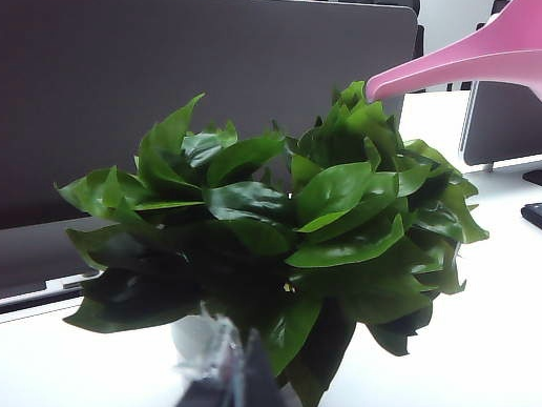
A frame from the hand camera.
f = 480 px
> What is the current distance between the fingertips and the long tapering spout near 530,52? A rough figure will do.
About 33 cm straight-line.
